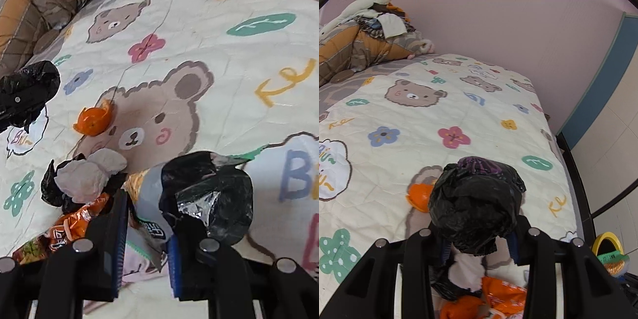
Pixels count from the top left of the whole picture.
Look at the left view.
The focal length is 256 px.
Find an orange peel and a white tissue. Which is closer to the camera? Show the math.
Orange peel: at (94, 119), depth ≈ 38.5 cm
White tissue: at (86, 177), depth ≈ 28.4 cm
Compare the depths: 28.4 < 38.5
Answer: white tissue
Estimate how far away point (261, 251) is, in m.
0.165
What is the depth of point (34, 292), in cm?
6.1
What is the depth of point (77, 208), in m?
0.286
